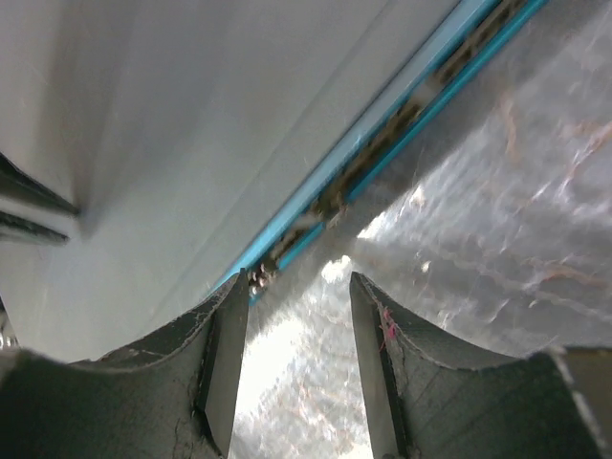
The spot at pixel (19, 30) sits 247 millimetres from the camera.
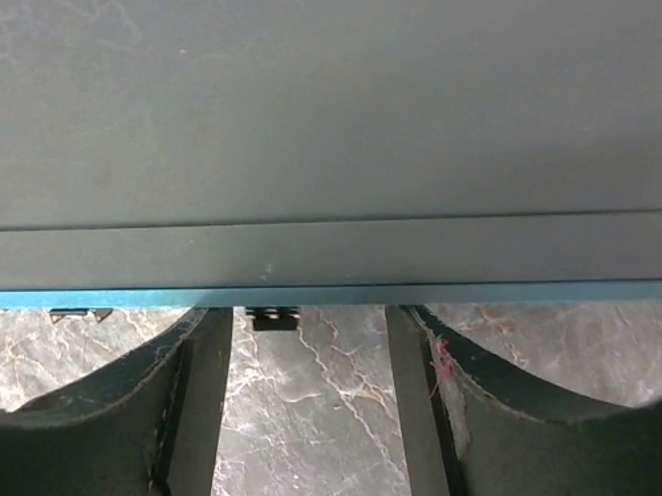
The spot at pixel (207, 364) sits 111 millimetres from the camera.
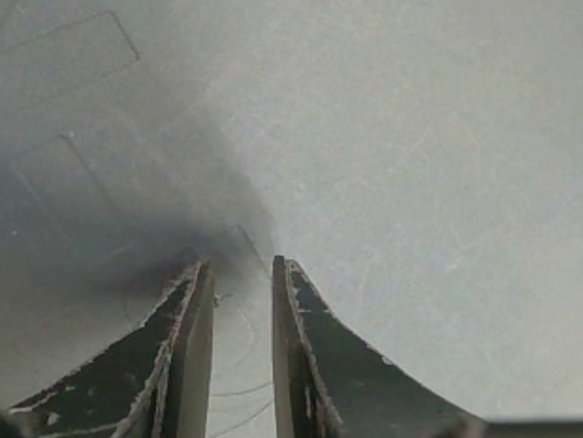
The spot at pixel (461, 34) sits 161 millimetres from the camera.
